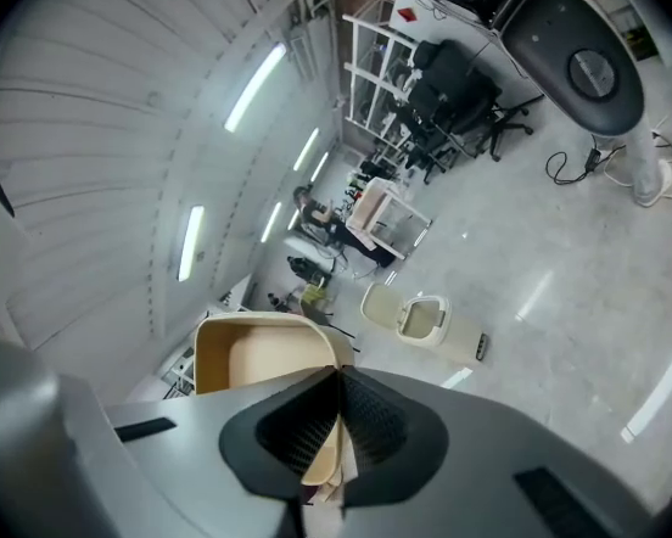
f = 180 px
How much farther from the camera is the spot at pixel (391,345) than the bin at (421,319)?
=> About 63 cm.
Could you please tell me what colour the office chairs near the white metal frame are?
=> The office chairs are black.
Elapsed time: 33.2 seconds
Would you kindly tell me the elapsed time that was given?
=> The elapsed time given is 33.2 seconds.
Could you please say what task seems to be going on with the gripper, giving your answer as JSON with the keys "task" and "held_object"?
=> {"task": "holding or moving a container", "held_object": "beige open container"}
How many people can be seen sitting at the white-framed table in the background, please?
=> One person
